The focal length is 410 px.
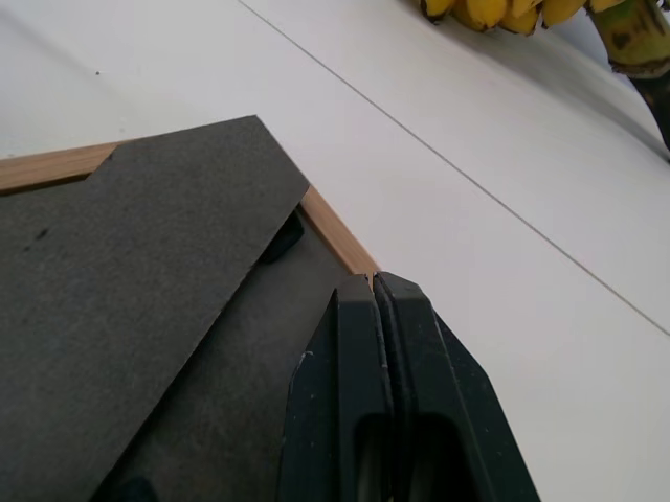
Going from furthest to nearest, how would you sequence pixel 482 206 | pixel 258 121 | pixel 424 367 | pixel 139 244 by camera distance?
pixel 482 206 > pixel 258 121 > pixel 139 244 > pixel 424 367

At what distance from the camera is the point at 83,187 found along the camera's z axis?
0.09 meters

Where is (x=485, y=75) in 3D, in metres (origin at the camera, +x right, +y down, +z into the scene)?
(0.128, -0.145, 0.335)

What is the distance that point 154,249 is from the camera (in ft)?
0.29

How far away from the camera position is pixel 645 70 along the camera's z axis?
359mm

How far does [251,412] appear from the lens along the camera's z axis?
0.09 m

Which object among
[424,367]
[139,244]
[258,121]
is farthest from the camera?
[258,121]

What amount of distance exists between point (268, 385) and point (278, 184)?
0.196 feet

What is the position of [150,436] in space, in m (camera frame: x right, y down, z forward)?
(-0.033, 0.034, 0.074)

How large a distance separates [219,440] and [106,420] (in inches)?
0.86

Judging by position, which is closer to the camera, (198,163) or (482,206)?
(198,163)

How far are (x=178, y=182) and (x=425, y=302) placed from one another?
0.07 meters

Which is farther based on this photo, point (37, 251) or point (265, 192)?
point (265, 192)

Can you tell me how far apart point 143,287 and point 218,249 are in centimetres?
2.0

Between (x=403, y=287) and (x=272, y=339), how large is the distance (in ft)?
0.11

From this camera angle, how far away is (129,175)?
9.9 cm

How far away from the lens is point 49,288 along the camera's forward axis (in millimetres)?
76

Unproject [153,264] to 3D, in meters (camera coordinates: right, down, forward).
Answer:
(-0.038, 0.003, 0.087)

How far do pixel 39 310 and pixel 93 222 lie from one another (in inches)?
0.92

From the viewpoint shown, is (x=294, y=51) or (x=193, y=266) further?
(x=294, y=51)

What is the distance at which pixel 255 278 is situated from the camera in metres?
0.11

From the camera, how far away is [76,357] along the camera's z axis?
2.74 inches

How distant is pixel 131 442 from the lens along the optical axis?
69mm
